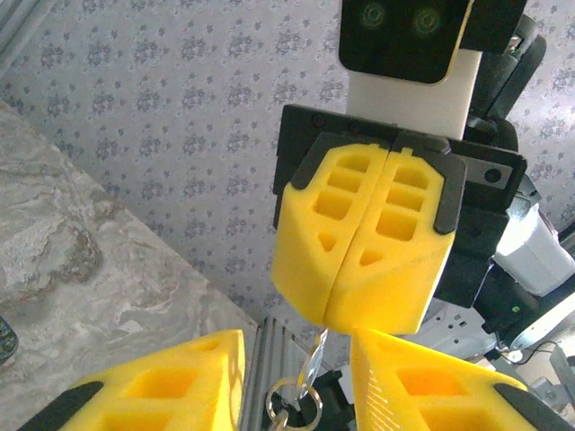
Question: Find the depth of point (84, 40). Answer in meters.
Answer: 0.638

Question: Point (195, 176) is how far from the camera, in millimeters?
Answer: 708

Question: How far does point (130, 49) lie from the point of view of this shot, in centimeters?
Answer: 64.2

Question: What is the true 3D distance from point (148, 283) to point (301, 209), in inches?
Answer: 20.4

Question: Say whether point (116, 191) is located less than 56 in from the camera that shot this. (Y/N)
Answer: Y.

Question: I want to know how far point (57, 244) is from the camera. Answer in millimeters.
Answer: 466

